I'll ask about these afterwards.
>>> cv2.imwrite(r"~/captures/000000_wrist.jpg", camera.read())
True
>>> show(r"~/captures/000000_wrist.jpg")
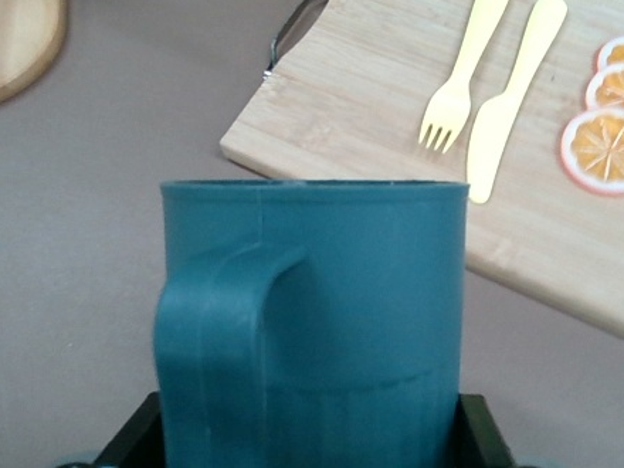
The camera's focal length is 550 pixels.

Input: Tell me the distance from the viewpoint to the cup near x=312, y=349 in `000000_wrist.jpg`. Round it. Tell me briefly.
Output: About 4 inches.
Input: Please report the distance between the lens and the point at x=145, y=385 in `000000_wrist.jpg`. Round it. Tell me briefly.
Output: Estimated at 12 inches.
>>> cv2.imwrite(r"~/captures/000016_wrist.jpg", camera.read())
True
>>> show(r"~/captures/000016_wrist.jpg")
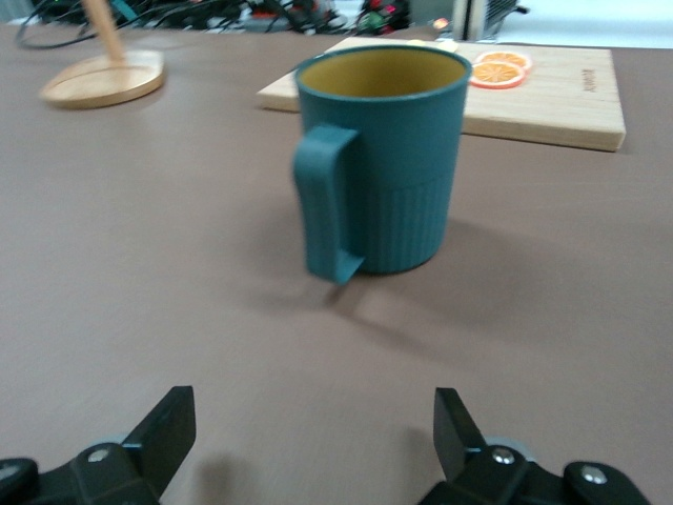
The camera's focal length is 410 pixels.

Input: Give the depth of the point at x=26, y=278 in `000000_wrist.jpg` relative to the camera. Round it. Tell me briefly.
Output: Depth: 13 inches.
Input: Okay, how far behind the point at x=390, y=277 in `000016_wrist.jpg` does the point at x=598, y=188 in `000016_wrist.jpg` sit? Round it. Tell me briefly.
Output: Around 2 inches, I think.
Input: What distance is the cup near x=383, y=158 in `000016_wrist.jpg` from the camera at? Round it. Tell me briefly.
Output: About 7 inches from the camera.
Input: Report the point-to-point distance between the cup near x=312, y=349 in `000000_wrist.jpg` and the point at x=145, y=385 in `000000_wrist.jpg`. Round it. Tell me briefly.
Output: It comes to 9 inches.
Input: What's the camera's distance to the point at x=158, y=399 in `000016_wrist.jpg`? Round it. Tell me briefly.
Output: Estimated at 7 inches.
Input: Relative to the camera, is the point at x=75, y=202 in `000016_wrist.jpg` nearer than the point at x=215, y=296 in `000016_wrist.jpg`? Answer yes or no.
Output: no
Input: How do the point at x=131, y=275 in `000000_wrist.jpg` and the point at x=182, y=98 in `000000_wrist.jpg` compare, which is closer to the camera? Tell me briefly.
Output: The point at x=131, y=275 in `000000_wrist.jpg` is nearer.
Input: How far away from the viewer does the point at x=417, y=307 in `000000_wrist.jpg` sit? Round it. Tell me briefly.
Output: Around 5 inches.
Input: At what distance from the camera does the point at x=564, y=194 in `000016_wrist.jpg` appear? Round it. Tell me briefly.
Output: Roughly 11 inches.
